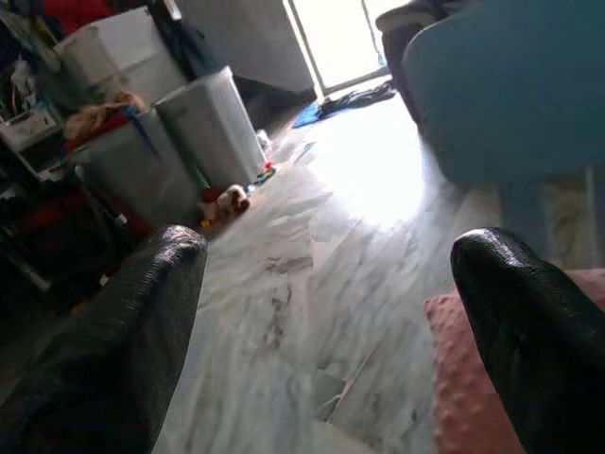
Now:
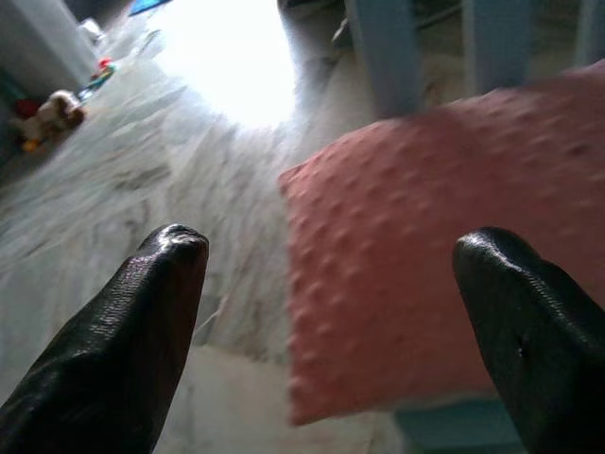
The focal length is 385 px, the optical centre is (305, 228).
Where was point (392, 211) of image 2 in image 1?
hidden
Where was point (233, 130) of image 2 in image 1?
[370, 236]
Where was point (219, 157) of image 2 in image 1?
[356, 258]
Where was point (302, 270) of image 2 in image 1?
[448, 382]
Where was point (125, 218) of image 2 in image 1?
[272, 295]
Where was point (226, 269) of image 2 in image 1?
[352, 357]
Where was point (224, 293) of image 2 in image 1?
[348, 379]
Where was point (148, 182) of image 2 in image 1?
[294, 268]
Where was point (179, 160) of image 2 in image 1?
[321, 254]
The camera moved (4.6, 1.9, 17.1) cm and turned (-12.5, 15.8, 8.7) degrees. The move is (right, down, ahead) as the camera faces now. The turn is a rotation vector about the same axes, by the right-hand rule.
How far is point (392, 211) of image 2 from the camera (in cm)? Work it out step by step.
In image 1: hidden, so can't triangulate
Estimated depth ≈ 24.6 cm
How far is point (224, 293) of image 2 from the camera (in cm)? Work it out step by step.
In image 1: (348, 379)
Lens distortion: small
Corrected for the turn = (348, 379) rotated by (12.5, -15.8, -8.7) degrees = (257, 289)
Disparity in x = 257 - 224 = 33 px
Pixels from centre = 257 - 305 = -48 px
Depth = (focal length * move right - pixels from centre * move ahead) / disparity = (385 * 4.6 - (-48) * 17.1) / 33 = (1771 - (-820.8)) / 33 = 2591.8 / 33 = 78.5 cm
